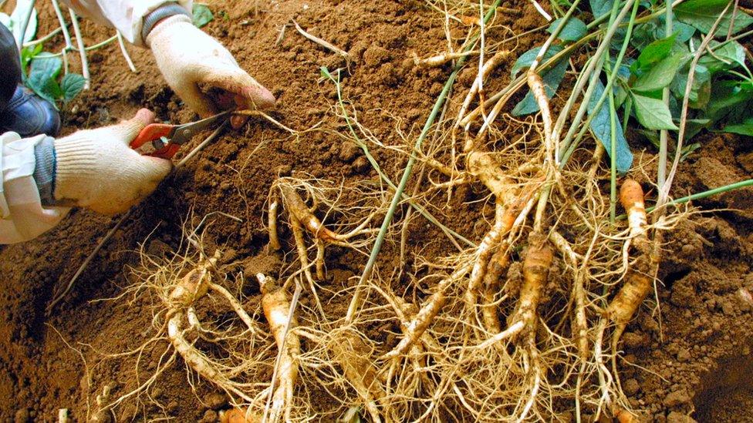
Between the soil-covered root seen at (x=626, y=294) and the white cotton glove seen at (x=203, y=70), the lens is nearest to the soil-covered root.
A gripper closing on the white cotton glove seen at (x=203, y=70) needs an opening of about 83 millimetres.
At full length, the soil-covered root seen at (x=626, y=294) measures close to 228 millimetres.
The longest side of the broad green leaf seen at (x=606, y=131) is approximately 101 millimetres.
